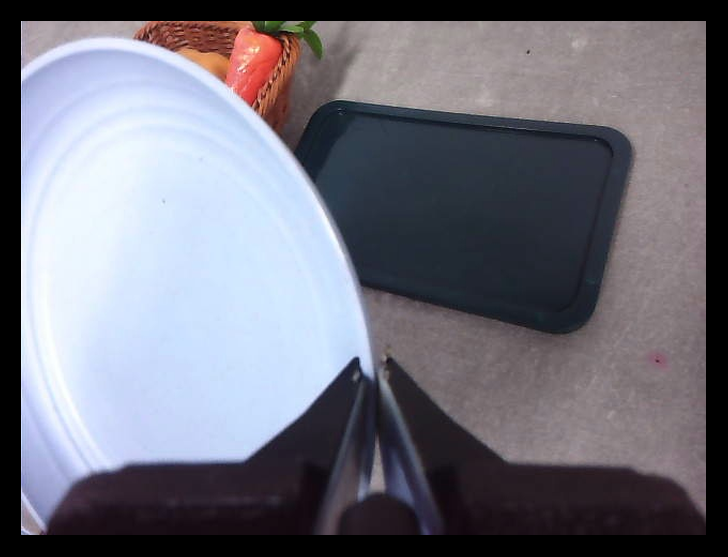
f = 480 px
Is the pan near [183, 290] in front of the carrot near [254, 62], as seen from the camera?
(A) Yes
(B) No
(A)
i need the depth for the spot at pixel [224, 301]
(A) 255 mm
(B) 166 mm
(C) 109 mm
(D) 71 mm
(B)
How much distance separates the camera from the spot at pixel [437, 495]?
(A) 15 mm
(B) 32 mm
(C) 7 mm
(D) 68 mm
(D)
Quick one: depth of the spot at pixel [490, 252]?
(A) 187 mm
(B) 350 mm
(B)
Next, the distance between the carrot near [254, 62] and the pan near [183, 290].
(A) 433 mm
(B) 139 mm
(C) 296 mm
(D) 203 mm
(C)
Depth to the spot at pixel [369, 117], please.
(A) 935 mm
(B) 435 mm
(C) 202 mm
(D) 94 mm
(B)
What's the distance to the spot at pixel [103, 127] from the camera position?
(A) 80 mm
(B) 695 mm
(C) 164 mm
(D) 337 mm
(C)
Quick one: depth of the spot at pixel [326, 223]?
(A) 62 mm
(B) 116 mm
(B)
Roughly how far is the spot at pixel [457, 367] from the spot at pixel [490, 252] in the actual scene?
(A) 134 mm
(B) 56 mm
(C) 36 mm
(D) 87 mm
(D)
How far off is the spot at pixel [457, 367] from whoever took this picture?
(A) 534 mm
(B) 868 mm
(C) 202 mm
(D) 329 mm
(D)
